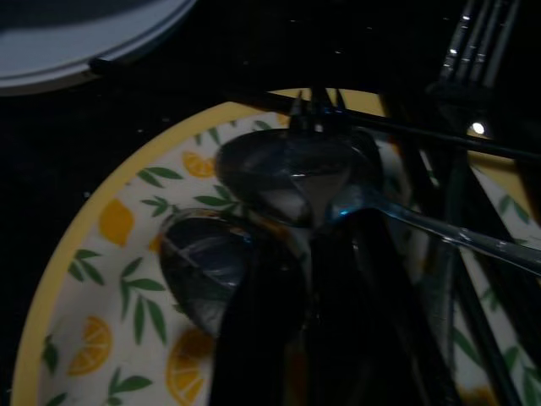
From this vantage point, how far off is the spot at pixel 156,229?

Roughly 139 mm

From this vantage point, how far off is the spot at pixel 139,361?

Roughly 119 mm

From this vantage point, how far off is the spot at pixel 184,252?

Roughly 105 mm

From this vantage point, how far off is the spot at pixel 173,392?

Roughly 116 mm

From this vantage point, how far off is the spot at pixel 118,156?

Roughly 164 mm

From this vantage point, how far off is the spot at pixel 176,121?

Roughly 171 mm

